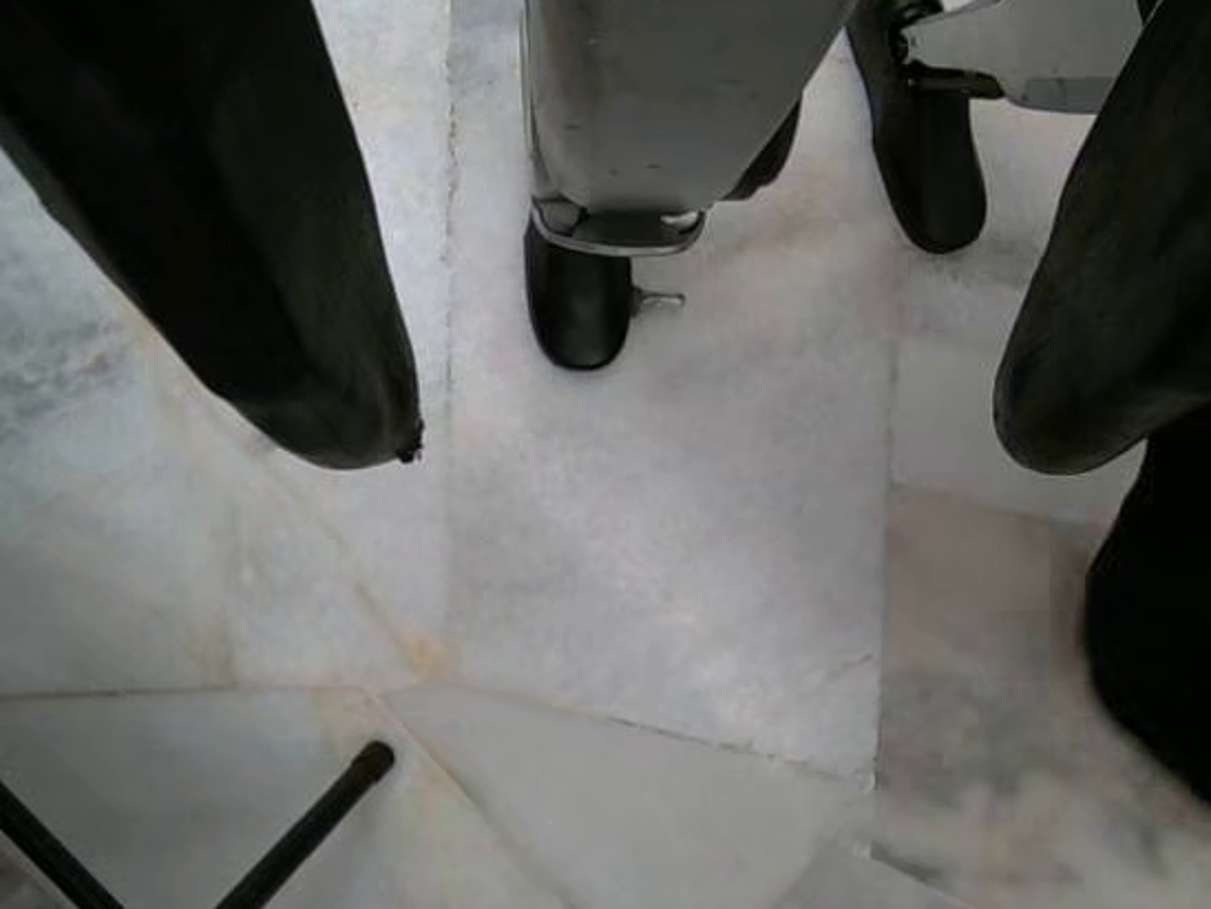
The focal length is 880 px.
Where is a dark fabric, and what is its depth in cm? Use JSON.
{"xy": [169, 107], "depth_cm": 6.5}
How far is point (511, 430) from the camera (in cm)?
60.7
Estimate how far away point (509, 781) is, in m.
0.636
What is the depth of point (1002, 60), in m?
0.459
